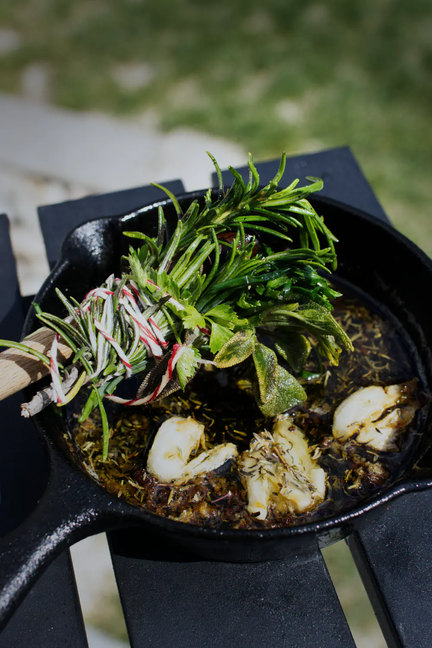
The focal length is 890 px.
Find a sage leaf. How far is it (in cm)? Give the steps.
Location: (266, 371)
Edge pixels: (262, 344), (269, 400)
Size in the image = √((269 - 262)² + (400 - 344)²) = 56 px
Physical size ≈ 2.3 cm
Distance from the camera = focal length × physical size / size in the image = 890 × 2.3 / 56 = 36.6 cm
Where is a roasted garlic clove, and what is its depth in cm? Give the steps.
Location: (281, 472)
Edge pixels: (276, 421), (288, 512)
Size in the image = √((288 - 276)² + (512 - 421)²) = 92 px
Physical size ≈ 3.7 cm
Distance from the camera = focal length × physical size / size in the image = 890 × 3.7 / 92 = 35.8 cm
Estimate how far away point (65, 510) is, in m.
0.317
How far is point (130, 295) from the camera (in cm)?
34.9
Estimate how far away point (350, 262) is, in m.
0.437
